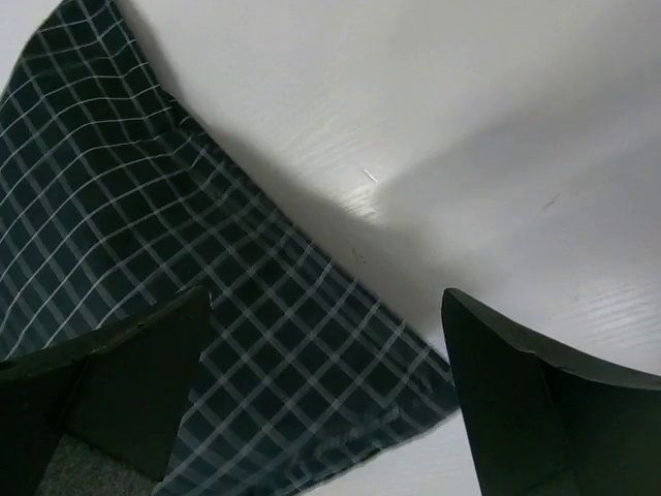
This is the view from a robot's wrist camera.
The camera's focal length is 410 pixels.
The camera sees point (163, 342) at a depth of 11 cm.
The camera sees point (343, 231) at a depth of 27 cm.
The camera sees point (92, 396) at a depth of 8 cm.
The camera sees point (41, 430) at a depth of 7 cm.
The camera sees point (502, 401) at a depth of 9 cm.
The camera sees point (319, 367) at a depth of 23 cm.
